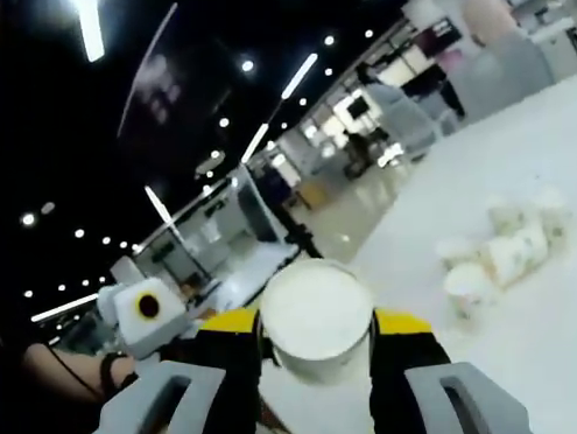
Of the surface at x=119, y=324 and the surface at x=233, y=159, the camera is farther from the surface at x=233, y=159.
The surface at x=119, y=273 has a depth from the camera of 5.10 meters.
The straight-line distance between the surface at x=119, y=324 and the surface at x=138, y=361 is 0.04 meters.
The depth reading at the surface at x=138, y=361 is 0.18 meters.
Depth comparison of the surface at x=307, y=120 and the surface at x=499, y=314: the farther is the surface at x=307, y=120.
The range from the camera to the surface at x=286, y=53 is 3.50 meters.
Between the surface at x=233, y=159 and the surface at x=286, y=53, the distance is 2.85 meters.
